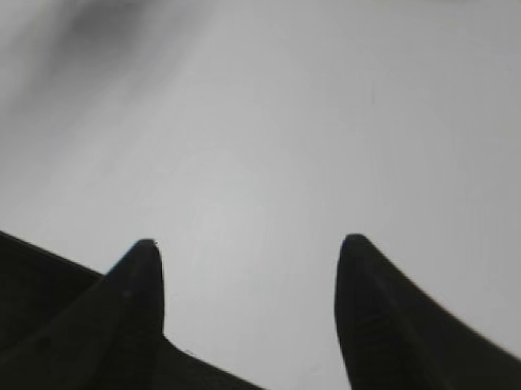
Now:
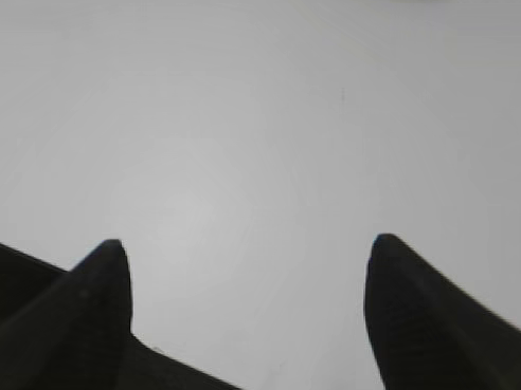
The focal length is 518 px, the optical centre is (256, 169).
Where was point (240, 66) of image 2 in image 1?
[268, 68]
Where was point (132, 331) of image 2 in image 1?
[164, 332]
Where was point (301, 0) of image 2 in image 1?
[329, 1]
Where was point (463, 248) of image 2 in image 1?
[497, 253]
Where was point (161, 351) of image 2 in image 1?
[190, 352]
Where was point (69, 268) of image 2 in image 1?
[100, 269]
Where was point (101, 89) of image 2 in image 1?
[130, 92]
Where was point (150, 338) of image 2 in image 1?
[179, 340]
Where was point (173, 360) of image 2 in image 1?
[201, 362]
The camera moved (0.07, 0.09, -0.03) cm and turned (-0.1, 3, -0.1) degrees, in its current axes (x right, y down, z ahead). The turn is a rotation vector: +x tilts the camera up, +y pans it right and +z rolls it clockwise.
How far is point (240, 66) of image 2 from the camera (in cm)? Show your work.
In image 1: (268, 68)
Lens distortion: small
Without the rotation = (268, 68) rotated by (0.1, -3, 0.1) degrees = (241, 67)
Disparity in x = 241 - 240 = 1 px, too small to triangulate
Depth by eye ≈ 43.6 cm
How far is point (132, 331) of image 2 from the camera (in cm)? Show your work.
In image 1: (164, 332)
Lens distortion: small
Without the rotation = (164, 332) rotated by (0.1, -3, 0.1) degrees = (136, 333)
Disparity in x = 136 - 132 = 4 px, too small to triangulate
Depth by eye ≈ 33.0 cm
